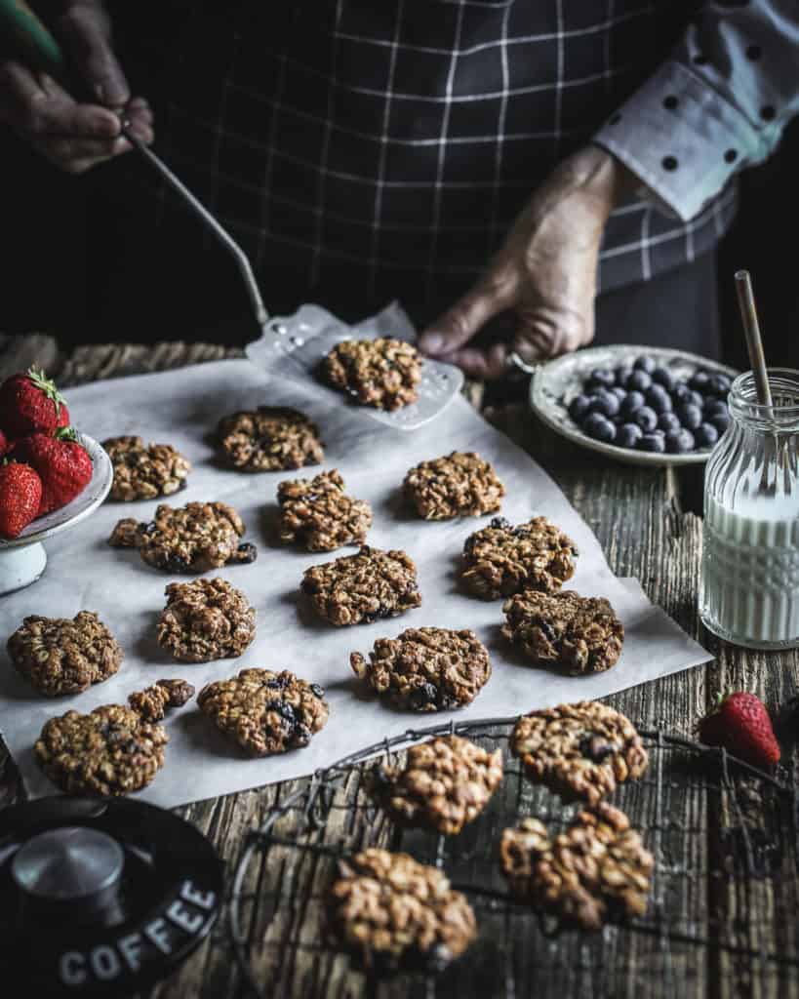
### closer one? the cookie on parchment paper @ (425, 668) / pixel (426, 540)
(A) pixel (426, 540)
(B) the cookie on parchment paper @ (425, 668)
B

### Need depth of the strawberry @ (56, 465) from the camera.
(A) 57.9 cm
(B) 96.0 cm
B

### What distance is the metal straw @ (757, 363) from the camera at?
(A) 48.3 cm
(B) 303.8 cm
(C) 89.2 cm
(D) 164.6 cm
C

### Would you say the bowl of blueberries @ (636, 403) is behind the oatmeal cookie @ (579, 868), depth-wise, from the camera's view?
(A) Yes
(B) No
A

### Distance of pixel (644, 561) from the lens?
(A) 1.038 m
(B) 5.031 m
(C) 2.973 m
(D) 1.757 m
A

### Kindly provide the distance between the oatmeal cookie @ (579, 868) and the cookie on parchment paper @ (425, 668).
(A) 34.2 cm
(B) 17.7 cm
B

